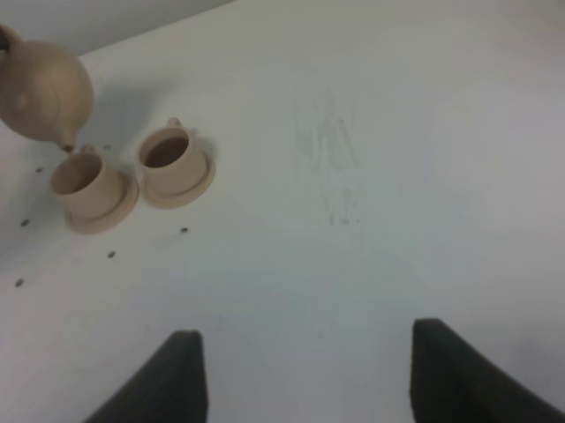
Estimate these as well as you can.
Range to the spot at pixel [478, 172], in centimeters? 49.4 centimeters
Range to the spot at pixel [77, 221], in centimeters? 55.5 centimeters
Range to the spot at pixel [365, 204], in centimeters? 50.0 centimeters
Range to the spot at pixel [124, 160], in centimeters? 61.2 centimeters
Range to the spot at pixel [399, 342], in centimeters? 40.9 centimeters
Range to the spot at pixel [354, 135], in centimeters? 56.0 centimeters
